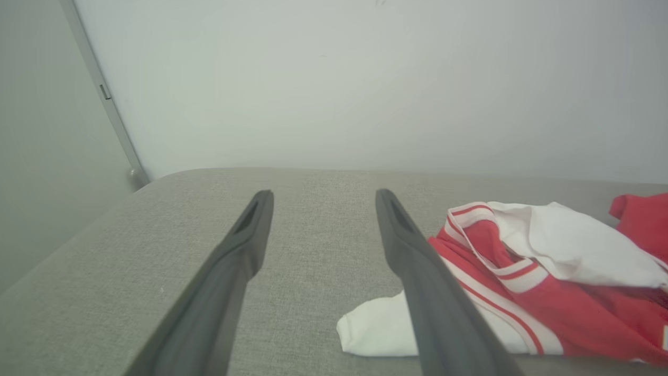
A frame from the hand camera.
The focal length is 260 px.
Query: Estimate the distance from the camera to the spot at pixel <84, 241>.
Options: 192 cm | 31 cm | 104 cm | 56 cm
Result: 31 cm
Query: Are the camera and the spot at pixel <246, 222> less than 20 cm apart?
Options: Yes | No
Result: Yes
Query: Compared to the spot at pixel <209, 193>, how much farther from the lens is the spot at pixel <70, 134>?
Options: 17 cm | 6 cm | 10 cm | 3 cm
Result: 17 cm
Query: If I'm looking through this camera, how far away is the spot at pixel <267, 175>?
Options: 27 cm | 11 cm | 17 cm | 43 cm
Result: 43 cm
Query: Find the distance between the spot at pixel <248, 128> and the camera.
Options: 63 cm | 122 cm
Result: 63 cm
